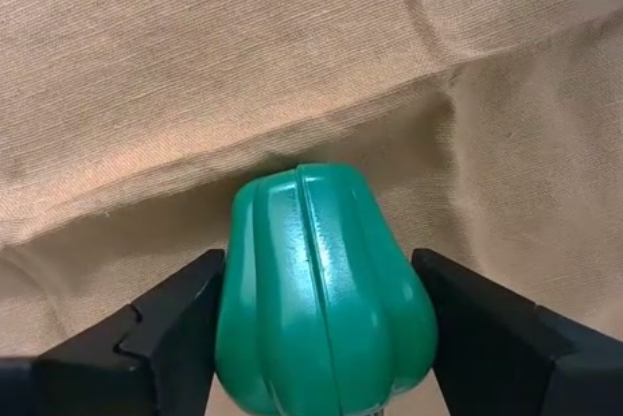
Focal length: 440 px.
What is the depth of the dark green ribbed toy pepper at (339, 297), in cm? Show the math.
Physical size ~ 4.2 cm
Edge pixels: (224, 283), (432, 309)
Size in the image = sqrt((432 - 224)**2 + (309 - 283)**2) = 210 px
Distance from the camera = focal length * physical size / size in the image = 440 * 4.2 / 210 = 8.8 cm
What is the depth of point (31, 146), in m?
0.108
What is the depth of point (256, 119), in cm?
10.7
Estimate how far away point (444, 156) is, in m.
0.110
